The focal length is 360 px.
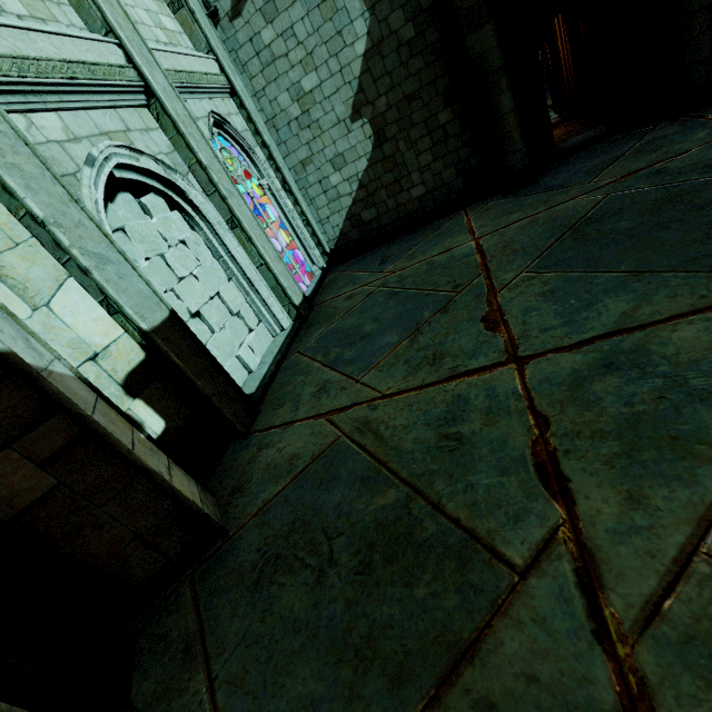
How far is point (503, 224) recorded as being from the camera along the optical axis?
6.99 m

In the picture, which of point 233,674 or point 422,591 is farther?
point 233,674

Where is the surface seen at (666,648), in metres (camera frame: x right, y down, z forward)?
(1.56, 1.47, 1.79)

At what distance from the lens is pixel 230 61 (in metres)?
8.41

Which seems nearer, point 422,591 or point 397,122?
point 422,591

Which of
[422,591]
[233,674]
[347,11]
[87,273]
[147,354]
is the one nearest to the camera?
[422,591]

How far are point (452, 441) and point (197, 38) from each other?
10.1 metres

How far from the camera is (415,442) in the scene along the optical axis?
12.0 feet

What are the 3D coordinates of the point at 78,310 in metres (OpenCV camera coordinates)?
(-3.11, -0.51, 3.99)

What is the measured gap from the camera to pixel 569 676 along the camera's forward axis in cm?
187

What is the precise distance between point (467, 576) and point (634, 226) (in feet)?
16.4

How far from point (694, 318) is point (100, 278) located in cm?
598

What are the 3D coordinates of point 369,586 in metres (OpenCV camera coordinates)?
(0.11, 1.76, 2.72)

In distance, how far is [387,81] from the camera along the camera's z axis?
812 cm

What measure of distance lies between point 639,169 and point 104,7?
28.8 feet

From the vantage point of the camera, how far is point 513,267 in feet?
18.0

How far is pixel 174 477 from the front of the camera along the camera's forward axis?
12.4ft

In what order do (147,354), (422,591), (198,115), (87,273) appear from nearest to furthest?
(422,591) → (87,273) → (147,354) → (198,115)

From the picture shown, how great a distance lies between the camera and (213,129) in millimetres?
7676

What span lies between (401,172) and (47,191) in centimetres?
748

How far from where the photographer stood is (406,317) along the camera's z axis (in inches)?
231

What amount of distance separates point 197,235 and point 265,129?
428 centimetres
